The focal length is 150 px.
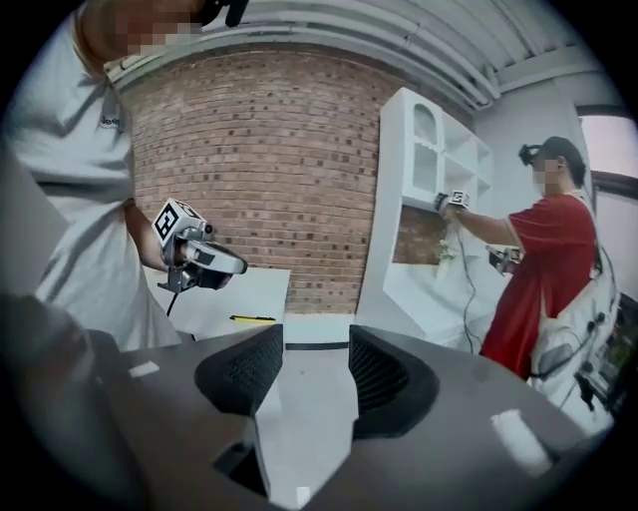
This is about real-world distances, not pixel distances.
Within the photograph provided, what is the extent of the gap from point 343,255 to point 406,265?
1.746 feet

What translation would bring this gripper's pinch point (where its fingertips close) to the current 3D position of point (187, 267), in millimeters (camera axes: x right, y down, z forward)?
(-233, -27, 119)

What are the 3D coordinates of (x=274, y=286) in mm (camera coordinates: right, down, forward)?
(-227, 173, 759)

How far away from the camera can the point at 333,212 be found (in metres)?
0.953

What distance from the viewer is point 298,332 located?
115.1cm

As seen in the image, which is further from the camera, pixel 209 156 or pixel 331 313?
pixel 331 313

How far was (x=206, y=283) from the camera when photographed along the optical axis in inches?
10.00

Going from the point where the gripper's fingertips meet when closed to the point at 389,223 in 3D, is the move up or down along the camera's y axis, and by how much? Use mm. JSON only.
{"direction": "up", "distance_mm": 220}

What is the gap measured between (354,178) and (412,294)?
0.789 metres

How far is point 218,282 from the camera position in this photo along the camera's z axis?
259 mm

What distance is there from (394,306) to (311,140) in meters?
1.065

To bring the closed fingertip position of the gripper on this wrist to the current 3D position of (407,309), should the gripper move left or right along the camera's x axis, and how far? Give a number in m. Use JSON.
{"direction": "right", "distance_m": 0.410}

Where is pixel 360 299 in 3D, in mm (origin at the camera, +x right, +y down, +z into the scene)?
(318, 347, 1085)

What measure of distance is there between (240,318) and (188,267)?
344 millimetres

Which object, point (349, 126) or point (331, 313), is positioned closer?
point (349, 126)

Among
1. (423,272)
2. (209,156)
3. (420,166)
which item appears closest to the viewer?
(420,166)

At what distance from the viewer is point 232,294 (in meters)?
0.638

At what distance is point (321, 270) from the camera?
105.6 centimetres

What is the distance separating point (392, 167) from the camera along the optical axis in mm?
708

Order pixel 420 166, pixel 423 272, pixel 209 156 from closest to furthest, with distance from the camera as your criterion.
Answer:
pixel 420 166
pixel 209 156
pixel 423 272

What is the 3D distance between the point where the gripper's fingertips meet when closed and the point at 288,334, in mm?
1224

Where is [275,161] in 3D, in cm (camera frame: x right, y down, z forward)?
(-26.0, -56.8, 81.9)

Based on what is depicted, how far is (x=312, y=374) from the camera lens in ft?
3.107

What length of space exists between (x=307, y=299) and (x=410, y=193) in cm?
96.1

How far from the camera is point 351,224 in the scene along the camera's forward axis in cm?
98.9

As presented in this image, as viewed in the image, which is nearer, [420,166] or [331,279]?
[420,166]

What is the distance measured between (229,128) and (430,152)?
3.929ft
